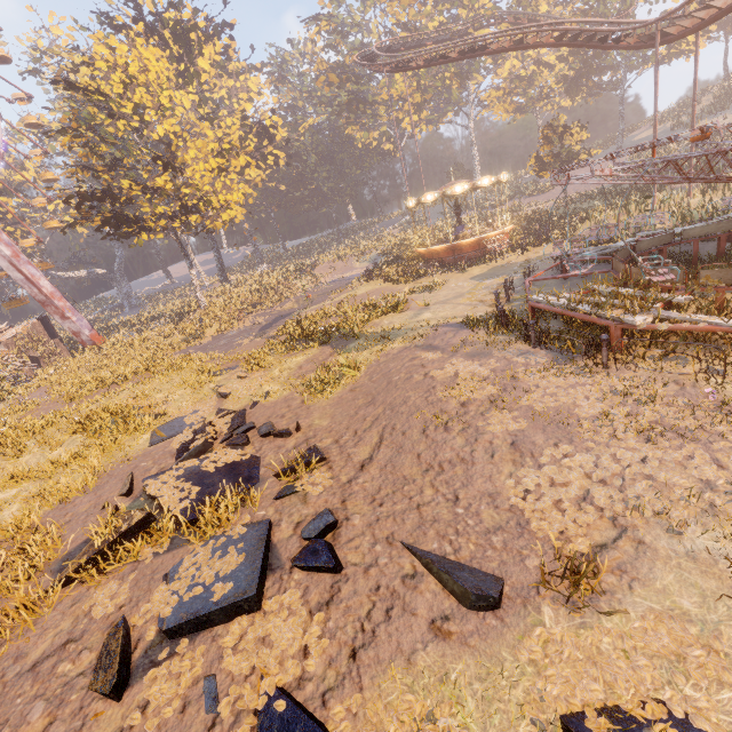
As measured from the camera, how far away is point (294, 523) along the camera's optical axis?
242 inches

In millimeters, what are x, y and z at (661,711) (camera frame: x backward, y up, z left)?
(-2977, -2814, -2405)

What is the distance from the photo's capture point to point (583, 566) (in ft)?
13.3

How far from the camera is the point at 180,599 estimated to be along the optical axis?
16.9 ft

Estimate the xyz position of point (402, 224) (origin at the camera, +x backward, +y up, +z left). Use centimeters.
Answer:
(-6259, 2416, -616)

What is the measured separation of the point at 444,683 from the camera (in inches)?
138

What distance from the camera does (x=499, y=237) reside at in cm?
2642

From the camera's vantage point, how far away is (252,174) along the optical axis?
4588 cm

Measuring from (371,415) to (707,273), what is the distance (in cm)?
838

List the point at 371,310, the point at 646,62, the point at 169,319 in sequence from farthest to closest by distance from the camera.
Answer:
1. the point at 646,62
2. the point at 169,319
3. the point at 371,310

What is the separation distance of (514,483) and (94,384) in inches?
774

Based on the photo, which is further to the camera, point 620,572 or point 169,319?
point 169,319

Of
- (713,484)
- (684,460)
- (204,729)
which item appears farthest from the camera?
(684,460)

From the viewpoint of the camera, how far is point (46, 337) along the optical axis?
94.5 feet

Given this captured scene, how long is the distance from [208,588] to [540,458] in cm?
527

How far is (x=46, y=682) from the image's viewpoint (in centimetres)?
463

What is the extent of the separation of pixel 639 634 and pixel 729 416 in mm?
3775

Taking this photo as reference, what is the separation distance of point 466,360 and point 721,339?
5.09 meters

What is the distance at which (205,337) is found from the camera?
26984 mm

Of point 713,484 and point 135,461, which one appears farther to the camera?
point 135,461

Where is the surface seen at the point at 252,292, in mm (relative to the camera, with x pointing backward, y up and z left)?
(-40000, 8062, 12438)

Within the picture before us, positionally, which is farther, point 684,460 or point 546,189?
point 546,189

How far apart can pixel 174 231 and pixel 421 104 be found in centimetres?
4346
